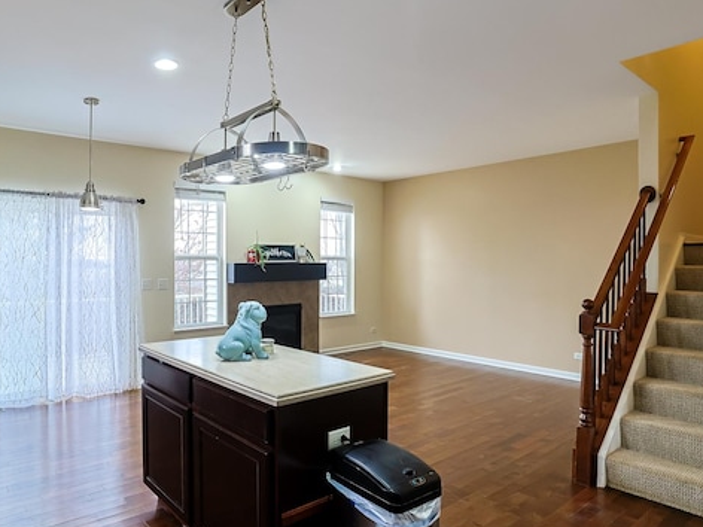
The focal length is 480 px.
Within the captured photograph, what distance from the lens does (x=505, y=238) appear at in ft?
21.1

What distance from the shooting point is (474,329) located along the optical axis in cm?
676

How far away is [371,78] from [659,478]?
10.2ft

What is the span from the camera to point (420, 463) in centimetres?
189

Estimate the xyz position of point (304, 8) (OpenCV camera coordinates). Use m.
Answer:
(-0.24, -1.29, 2.43)

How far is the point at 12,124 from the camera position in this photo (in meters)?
4.26

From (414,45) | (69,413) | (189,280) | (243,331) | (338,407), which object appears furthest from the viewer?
(189,280)

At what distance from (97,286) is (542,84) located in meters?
4.44

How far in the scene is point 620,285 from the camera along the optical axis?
3.82 metres

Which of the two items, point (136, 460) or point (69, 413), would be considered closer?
point (136, 460)

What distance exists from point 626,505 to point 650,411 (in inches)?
29.0

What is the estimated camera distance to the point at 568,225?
5.89 meters

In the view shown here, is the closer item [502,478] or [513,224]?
[502,478]

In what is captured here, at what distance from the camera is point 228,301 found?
231 inches

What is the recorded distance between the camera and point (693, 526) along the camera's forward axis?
8.90 ft

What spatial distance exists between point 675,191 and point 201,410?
13.4 feet

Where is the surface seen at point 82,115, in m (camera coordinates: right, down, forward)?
(-2.36, -1.30, 4.05)

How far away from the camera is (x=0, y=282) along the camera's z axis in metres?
4.20

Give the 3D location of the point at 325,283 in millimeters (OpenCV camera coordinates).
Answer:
(-405, 303, 7187)

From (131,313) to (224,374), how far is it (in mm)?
3390

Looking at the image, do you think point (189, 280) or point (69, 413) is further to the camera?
point (189, 280)

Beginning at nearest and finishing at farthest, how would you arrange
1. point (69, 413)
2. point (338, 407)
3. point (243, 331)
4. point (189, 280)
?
point (338, 407) → point (243, 331) → point (69, 413) → point (189, 280)

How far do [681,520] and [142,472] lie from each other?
323 cm
